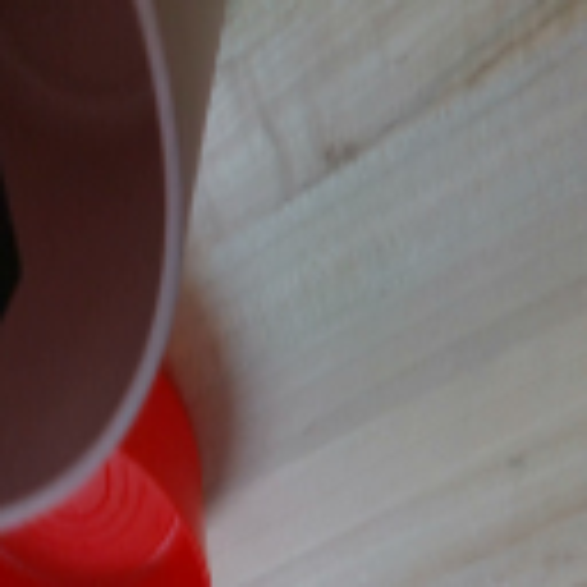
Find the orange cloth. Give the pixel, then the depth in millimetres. Can't see any orange cloth
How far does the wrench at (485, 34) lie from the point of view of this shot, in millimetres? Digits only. No wrench in view
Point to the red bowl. (116, 515)
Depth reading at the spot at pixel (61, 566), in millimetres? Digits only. 228
